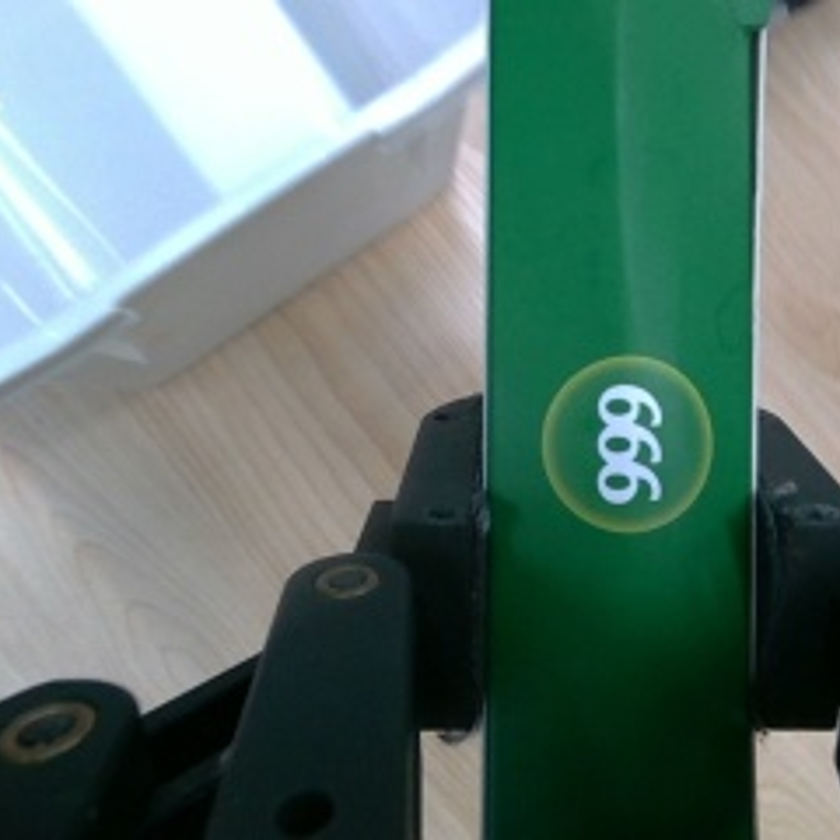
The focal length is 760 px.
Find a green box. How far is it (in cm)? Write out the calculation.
Position in the image: (621, 463)
Opposite edges: (487, 418), (753, 421)
Apparent size = √((753 - 487)² + (421 - 418)²) = 266 px
Real size ≈ 2.9 cm
Depth = focal length × real size / apparent size = 760 × 2.9 / 266 = 8.3 cm
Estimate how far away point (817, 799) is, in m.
0.327
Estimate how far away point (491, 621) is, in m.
0.083
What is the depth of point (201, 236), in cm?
17.3
